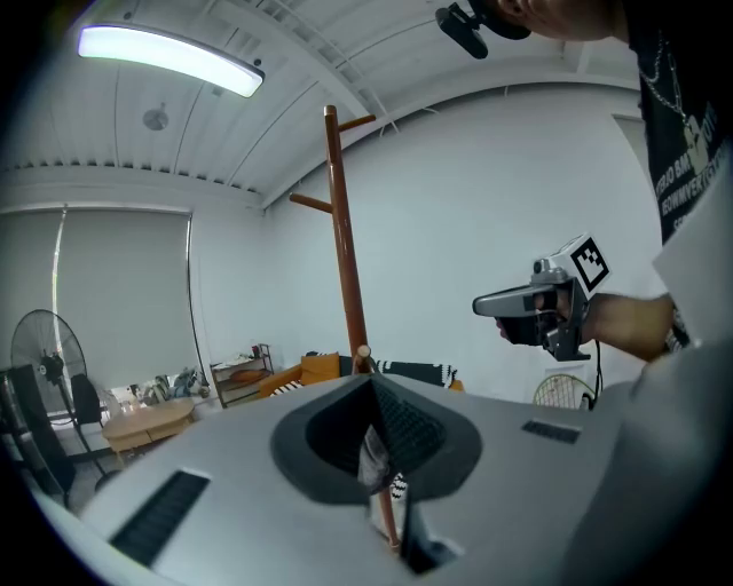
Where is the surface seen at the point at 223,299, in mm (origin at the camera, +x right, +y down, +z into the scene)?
(-1736, 78, 1727)

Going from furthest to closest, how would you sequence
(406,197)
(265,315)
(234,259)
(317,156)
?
(265,315) → (234,259) → (317,156) → (406,197)

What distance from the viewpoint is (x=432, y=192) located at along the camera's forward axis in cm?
115.0

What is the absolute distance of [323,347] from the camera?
1.792 metres

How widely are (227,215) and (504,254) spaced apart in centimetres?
297.7

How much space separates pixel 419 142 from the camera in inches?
45.23

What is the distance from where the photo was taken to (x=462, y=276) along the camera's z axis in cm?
109.2

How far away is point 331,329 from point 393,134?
1.991 metres

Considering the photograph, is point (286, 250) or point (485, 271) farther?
point (286, 250)

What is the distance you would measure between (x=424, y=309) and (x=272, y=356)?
2.084 meters

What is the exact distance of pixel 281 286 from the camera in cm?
215.2

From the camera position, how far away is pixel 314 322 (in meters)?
1.842

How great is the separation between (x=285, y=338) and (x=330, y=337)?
0.844 m

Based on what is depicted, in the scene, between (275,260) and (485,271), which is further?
(275,260)

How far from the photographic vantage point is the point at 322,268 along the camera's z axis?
5.719 feet

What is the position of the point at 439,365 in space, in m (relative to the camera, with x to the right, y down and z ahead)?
(0.526, 0.541, 1.171)

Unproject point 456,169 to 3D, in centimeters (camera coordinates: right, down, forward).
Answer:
(65.4, -91.4, 103.9)

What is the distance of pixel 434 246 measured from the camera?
1176 millimetres

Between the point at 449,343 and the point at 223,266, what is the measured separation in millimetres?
2545

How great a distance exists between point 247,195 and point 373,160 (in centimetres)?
184.0

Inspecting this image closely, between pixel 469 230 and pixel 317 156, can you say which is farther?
pixel 317 156

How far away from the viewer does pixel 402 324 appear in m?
1.325

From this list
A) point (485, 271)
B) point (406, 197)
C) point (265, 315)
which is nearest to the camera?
point (485, 271)
